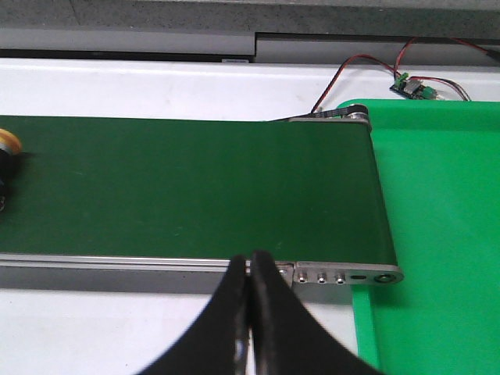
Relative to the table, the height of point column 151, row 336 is 0.0 centimetres.
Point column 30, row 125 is 6.5 centimetres above the table.
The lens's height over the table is 33.2 centimetres.
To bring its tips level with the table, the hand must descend 22.0 centimetres.
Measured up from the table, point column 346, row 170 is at 6.7 centimetres.
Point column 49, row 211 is 6.5 centimetres above the table.
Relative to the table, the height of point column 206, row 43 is 2.2 centimetres.
